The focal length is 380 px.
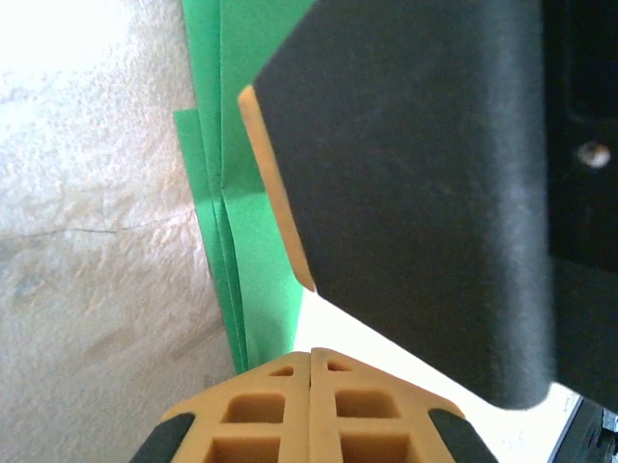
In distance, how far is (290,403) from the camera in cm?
6.7

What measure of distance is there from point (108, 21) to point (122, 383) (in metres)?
0.072

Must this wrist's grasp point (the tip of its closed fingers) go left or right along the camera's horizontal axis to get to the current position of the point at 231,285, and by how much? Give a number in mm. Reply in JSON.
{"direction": "left", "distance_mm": 19}

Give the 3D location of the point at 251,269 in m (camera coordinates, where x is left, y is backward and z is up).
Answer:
(0.013, -0.093, -0.010)

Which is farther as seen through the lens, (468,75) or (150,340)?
(150,340)

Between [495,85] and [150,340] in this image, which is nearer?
[495,85]

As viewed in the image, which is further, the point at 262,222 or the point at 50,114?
the point at 262,222

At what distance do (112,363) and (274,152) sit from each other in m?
0.055

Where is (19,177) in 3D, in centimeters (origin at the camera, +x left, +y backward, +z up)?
(4.9, -6.4, 0.9)

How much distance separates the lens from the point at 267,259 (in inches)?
3.78

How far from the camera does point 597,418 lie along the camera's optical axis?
28.4cm

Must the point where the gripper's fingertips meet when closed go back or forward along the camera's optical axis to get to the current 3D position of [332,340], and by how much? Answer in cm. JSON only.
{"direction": "forward", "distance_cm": 2.1}

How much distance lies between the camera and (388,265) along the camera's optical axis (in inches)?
1.95

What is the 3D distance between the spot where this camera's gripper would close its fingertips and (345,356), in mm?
12

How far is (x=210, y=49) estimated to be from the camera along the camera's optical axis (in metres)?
0.083

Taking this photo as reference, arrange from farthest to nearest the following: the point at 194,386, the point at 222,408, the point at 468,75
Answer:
1. the point at 194,386
2. the point at 222,408
3. the point at 468,75

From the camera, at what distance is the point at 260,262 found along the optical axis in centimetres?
9.5

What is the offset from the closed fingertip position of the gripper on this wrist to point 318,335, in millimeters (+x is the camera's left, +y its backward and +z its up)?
(-3, -17, 3)

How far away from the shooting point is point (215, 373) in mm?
91

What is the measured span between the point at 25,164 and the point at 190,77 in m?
0.036

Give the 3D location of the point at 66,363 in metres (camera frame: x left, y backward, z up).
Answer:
(0.045, -0.070, -0.025)

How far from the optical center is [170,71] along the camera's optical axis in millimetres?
79

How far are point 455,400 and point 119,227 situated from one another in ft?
0.517

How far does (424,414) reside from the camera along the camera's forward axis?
6.2 centimetres

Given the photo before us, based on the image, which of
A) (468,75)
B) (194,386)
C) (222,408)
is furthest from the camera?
(194,386)

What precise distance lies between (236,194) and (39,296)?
0.144 feet
